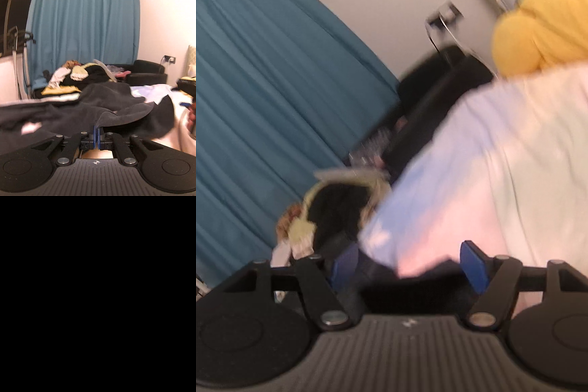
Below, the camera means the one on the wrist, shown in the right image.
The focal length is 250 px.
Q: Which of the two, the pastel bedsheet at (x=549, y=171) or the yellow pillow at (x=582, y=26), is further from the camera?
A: the yellow pillow
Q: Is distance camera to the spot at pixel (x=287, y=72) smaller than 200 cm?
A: yes
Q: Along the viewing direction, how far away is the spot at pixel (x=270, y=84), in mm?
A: about 1214 mm
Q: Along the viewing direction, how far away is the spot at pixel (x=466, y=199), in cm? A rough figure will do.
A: about 31 cm
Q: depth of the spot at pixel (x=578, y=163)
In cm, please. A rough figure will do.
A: about 21 cm
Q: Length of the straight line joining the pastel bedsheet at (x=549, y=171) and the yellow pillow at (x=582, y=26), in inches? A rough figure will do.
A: about 15 in
